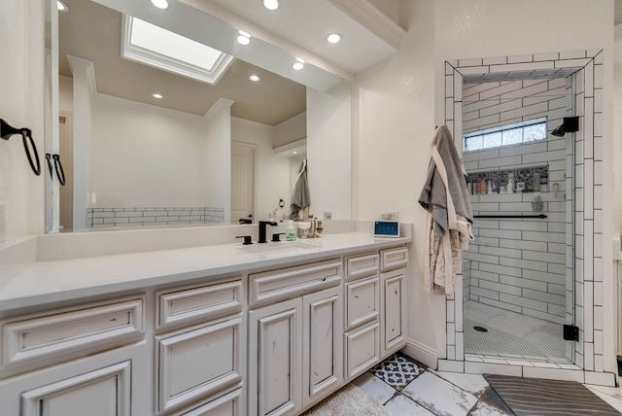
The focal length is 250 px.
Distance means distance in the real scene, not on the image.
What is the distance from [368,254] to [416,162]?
80 centimetres

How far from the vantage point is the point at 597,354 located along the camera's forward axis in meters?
1.56

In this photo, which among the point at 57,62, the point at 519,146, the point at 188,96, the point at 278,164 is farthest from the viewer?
the point at 519,146

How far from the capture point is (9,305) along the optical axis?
23.6 inches

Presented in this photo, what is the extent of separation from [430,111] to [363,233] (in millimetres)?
1049

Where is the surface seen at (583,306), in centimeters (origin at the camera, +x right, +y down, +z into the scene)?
(174, 63, 158)

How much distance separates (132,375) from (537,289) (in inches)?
126

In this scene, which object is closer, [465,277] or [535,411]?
[535,411]

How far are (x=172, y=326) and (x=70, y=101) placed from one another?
119 cm

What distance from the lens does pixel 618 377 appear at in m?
1.58

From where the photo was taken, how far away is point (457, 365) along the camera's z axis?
1.67m

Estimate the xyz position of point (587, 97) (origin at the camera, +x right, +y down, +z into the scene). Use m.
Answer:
(1.75, -0.70, 1.57)

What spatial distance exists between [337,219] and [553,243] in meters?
1.96

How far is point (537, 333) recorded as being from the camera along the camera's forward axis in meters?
2.07

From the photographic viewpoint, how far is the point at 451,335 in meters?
1.69

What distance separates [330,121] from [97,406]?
2.21m

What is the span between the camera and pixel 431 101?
1.74m

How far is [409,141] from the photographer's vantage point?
187cm

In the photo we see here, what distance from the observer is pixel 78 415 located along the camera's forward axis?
724 millimetres

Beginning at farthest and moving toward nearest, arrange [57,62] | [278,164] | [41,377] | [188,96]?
[278,164], [188,96], [57,62], [41,377]

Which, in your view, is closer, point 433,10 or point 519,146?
point 433,10

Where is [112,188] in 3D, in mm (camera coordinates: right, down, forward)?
(-1039, -104, 1299)

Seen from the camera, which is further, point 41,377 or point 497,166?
point 497,166
